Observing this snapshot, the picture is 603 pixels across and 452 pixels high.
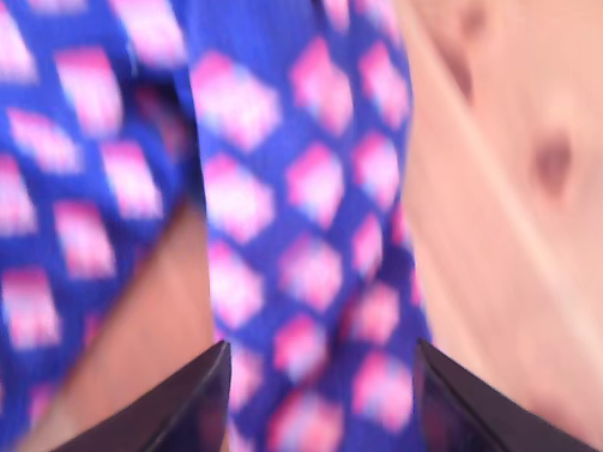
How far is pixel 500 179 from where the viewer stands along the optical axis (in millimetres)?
222

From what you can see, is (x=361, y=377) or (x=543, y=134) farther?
(x=543, y=134)

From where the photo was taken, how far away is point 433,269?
0.210m

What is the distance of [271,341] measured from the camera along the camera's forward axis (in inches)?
6.61

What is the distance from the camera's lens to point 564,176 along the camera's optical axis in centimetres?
22.6

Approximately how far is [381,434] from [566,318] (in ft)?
0.311

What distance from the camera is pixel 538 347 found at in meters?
0.206

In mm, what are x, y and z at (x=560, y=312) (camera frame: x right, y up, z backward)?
(102, -34, -211)

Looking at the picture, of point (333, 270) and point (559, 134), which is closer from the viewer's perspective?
point (333, 270)

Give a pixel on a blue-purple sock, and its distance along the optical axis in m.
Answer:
(295, 205), 0.165 m

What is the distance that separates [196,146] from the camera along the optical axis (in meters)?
0.191

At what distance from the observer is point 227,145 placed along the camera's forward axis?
0.515 feet

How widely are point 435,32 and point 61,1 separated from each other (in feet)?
0.495

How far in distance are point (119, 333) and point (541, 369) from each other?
157mm

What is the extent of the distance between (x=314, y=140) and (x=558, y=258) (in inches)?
4.70

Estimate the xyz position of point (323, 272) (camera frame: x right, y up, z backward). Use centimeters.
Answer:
(0.7, -1.5, -17.2)

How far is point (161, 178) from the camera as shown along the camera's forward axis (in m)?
0.188

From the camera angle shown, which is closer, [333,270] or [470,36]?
[333,270]
